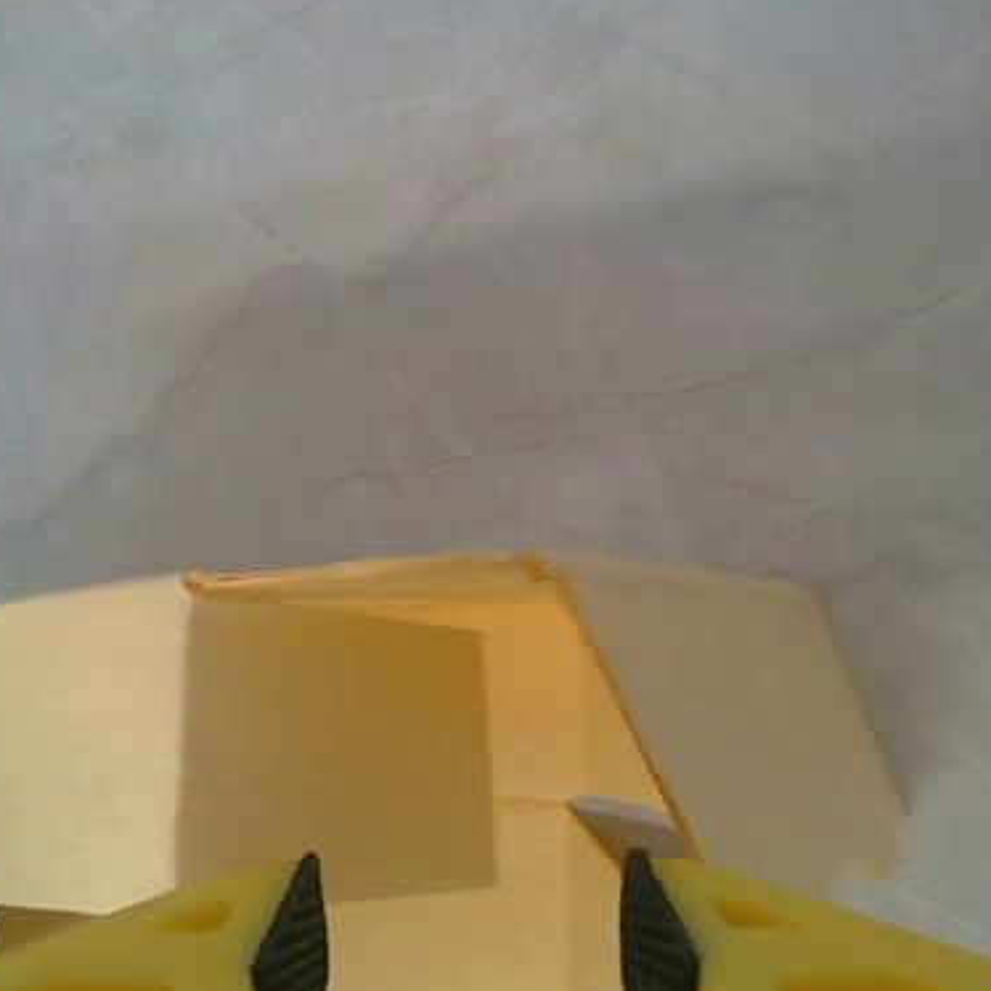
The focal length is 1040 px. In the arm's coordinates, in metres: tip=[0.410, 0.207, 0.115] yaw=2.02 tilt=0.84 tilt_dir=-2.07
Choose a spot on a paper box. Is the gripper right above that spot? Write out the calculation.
Paper box: at (86, 751)
Where the gripper would land: (803, 820)
Gap right in the image ≈ -0.057 m
Gap up in the image ≈ 0.014 m
Image right, in the arm's axes = (cos(yaw), sin(yaw)) = (cos(2.02), sin(2.02)) = (-0.434, 0.901)
Image up, in the arm's axes = (-sin(yaw), cos(yaw)) = (-0.901, -0.434)
Move = gap right · image right + gap up · image up = -0.057 · (-0.434, 0.901) + 0.014 · (-0.901, -0.434) = (0.012, -0.057) m
Target = tip + move = (0.410, 0.207) + (0.012, -0.057) = (0.422, 0.150) m
Length of the move = √(0.012² + (-0.057)²) = 0.058 m
Lined up (within 0.02 m)? 0.058 ≥ 0.02, so no
